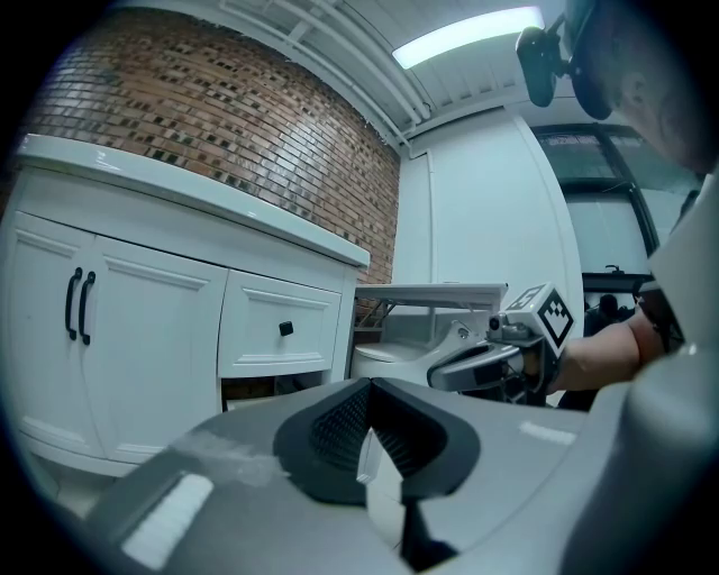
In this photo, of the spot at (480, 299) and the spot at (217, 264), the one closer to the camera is the spot at (217, 264).
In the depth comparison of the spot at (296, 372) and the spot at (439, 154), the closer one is the spot at (296, 372).
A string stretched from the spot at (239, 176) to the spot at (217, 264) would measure 650 millimeters.
